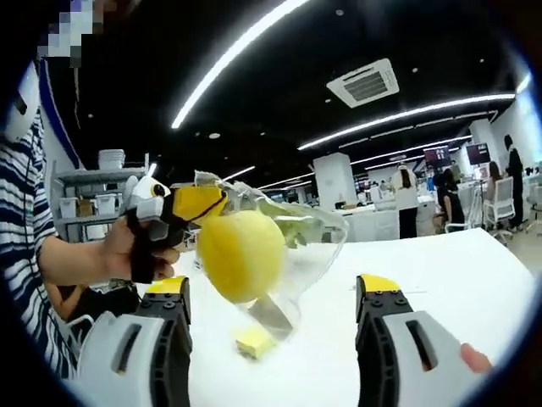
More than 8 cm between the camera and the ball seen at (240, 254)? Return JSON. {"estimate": true}
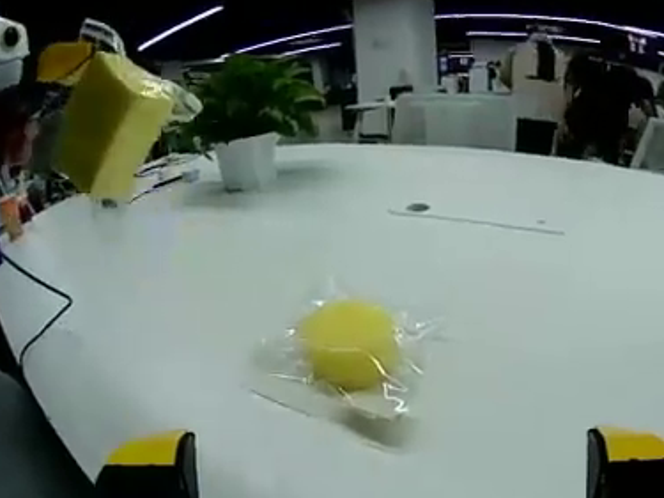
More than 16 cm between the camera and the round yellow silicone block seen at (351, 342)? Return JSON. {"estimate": true}
